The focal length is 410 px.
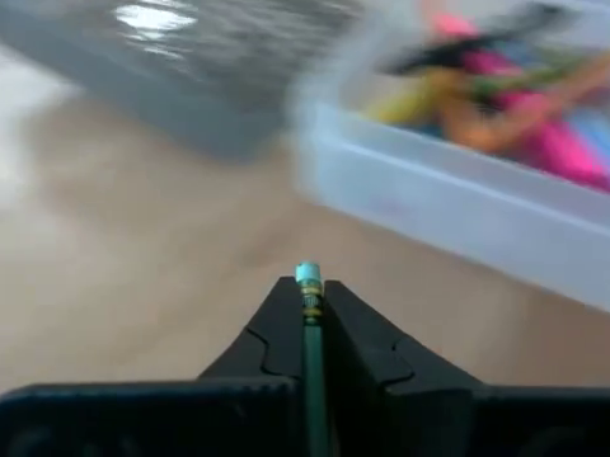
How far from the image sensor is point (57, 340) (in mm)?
84

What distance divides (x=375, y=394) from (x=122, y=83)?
0.463ft

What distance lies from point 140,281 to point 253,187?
0.044 m

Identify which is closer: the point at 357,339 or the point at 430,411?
the point at 430,411

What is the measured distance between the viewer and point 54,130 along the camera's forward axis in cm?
12.9

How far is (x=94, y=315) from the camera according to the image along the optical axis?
0.293ft

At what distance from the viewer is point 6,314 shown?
0.087 m

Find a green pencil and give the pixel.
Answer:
(311,333)

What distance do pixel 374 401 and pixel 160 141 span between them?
0.104 meters

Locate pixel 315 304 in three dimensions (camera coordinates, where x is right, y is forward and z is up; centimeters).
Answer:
(0.2, 9.2, -1.7)

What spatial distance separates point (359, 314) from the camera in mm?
85

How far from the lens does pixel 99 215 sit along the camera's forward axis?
0.108m

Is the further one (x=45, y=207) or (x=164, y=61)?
(x=164, y=61)

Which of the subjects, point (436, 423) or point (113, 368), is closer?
point (436, 423)

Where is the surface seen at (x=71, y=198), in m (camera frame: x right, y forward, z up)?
(-0.065, 0.111, 0.008)

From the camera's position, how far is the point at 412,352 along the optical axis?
0.069 meters

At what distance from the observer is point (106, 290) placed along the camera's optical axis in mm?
94

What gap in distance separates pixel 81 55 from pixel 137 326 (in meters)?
0.122
